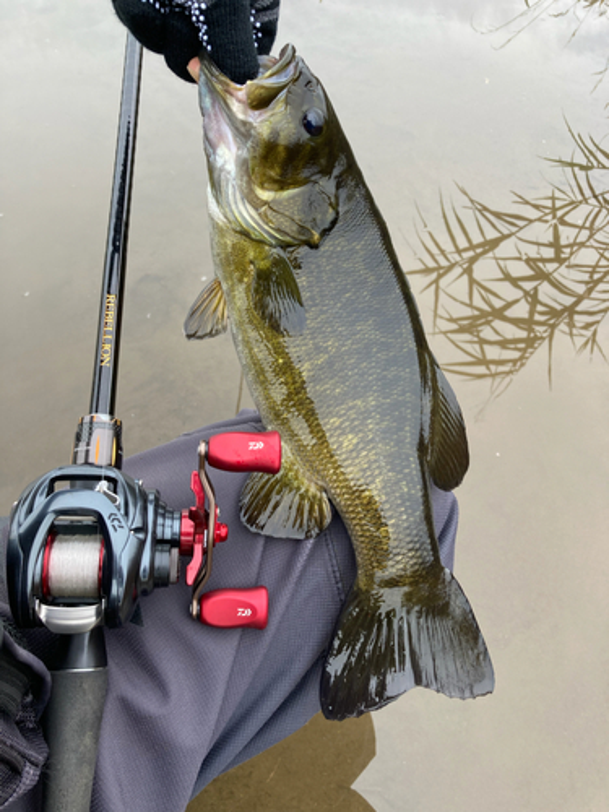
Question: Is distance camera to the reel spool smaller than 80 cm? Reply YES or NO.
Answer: YES

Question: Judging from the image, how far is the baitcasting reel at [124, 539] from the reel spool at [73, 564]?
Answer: ~2.2 cm

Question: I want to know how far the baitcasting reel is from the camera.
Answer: ~33.3 cm

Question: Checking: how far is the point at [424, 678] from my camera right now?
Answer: ~40.6 cm

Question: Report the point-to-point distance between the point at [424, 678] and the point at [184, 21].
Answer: ~38.5 cm

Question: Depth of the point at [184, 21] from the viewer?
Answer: ~45.7 cm

